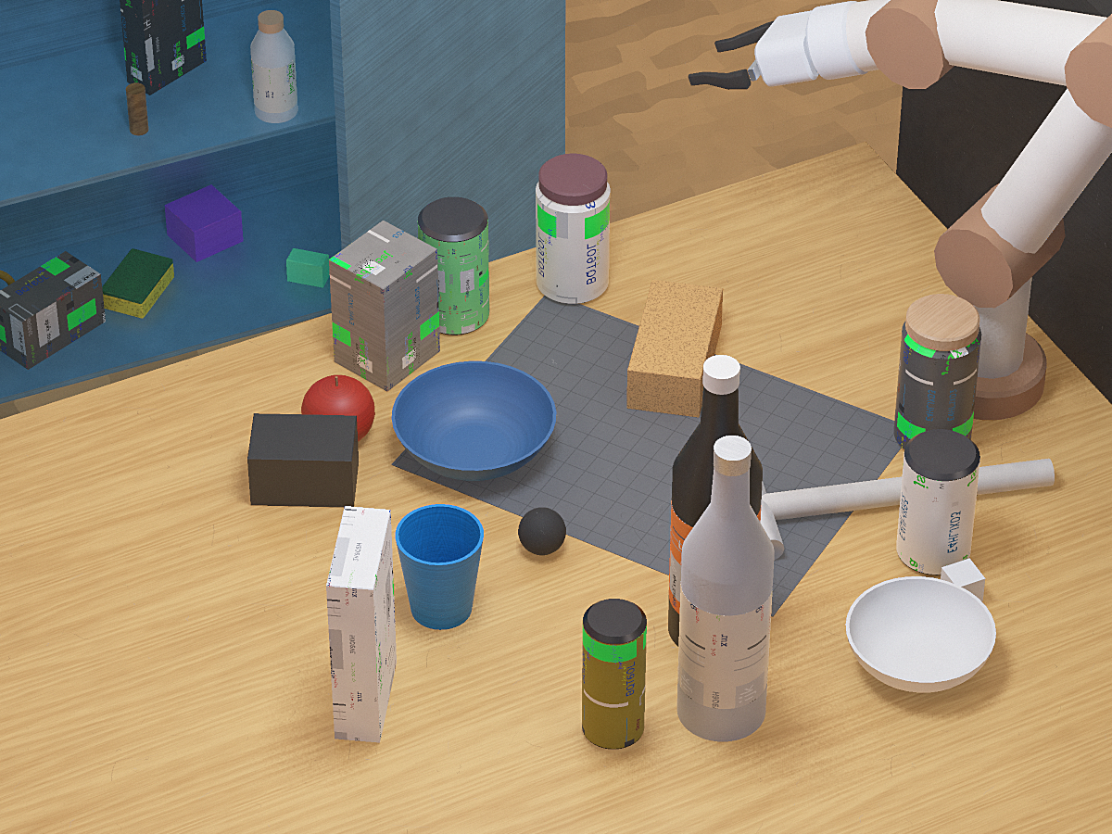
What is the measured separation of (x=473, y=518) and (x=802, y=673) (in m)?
0.314

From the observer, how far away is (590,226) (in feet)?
11.598

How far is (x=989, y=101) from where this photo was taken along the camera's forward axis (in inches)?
142.96

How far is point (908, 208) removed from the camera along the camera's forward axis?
3.712m

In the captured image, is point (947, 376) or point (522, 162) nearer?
point (947, 376)

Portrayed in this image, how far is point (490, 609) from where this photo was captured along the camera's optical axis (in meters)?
3.291

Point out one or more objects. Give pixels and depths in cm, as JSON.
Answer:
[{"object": "can", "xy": [459, 261], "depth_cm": 350.3}]

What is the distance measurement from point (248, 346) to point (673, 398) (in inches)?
16.22

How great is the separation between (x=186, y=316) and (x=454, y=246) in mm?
1246

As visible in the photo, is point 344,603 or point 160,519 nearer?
point 344,603

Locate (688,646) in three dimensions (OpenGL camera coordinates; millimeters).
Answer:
(111, -191, -3118)

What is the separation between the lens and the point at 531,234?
15.366ft

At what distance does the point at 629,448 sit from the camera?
3.447m

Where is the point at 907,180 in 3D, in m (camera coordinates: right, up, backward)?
(0.360, 0.242, -3.842)

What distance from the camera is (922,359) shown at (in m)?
3.355

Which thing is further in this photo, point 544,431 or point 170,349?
point 170,349

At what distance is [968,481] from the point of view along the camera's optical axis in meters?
3.254

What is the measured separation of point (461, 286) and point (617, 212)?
4.415 feet
